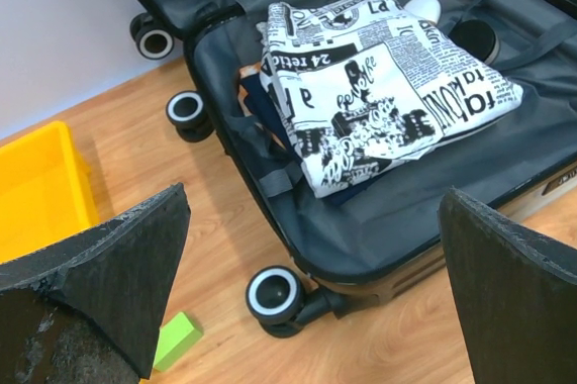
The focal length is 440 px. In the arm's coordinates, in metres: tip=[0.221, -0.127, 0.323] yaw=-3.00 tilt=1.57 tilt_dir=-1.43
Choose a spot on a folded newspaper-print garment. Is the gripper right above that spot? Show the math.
Folded newspaper-print garment: pixel (385, 92)
Where the gripper would land: (375, 380)
Offset right in the picture: about 0.037 m
Offset up in the picture: about 0.253 m
Picture right, in the arm's axes = (cos(yaw), sin(yaw)) = (cos(-3.00), sin(-3.00)) = (-0.990, -0.141)
Picture up, in the arm's axes = (-sin(yaw), cos(yaw)) = (0.141, -0.990)
Move = offset right * picture right + offset up * picture up = 0.037 * (-0.990, -0.141) + 0.253 * (0.141, -0.990) = (-0.001, -0.256) m
Target = tip + move = (0.221, -0.127) + (-0.001, -0.256) = (0.220, -0.383) m
Distance to move = sqrt((-0.001)^2 + (-0.256)^2) = 0.256 m
Lined up (within 0.02 m)? 0.256 >= 0.02, so no
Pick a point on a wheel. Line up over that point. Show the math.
Wheel: pixel (274, 294)
Where the gripper would land: (375, 380)
Offset right in the picture: about -0.084 m
Offset up in the picture: about 0.063 m
Picture right, in the arm's axes = (cos(yaw), sin(yaw)) = (cos(-3.00), sin(-3.00)) = (-0.990, -0.141)
Picture up, in the arm's axes = (-sin(yaw), cos(yaw)) = (0.141, -0.990)
Move = offset right * picture right + offset up * picture up = -0.084 * (-0.990, -0.141) + 0.063 * (0.141, -0.990) = (0.092, -0.051) m
Target = tip + move = (0.221, -0.127) + (0.092, -0.051) = (0.313, -0.178) m
Distance to move = sqrt(0.092^2 + (-0.051)^2) = 0.105 m
Lined up before moving (within 0.02 m)? 0.105 >= 0.02, so no
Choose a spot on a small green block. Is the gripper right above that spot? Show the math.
Small green block: pixel (178, 341)
Where the gripper would land: (375, 380)
Offset right in the picture: about -0.183 m
Offset up in the picture: about 0.032 m
Picture right, in the arm's axes = (cos(yaw), sin(yaw)) = (cos(-3.00), sin(-3.00)) = (-0.990, -0.141)
Picture up, in the arm's axes = (-sin(yaw), cos(yaw)) = (0.141, -0.990)
Move = offset right * picture right + offset up * picture up = -0.183 * (-0.990, -0.141) + 0.032 * (0.141, -0.990) = (0.186, -0.006) m
Target = tip + move = (0.221, -0.127) + (0.186, -0.006) = (0.407, -0.133) m
Distance to move = sqrt(0.186^2 + (-0.006)^2) = 0.186 m
Lined up (within 0.02 m)? 0.186 >= 0.02, so no
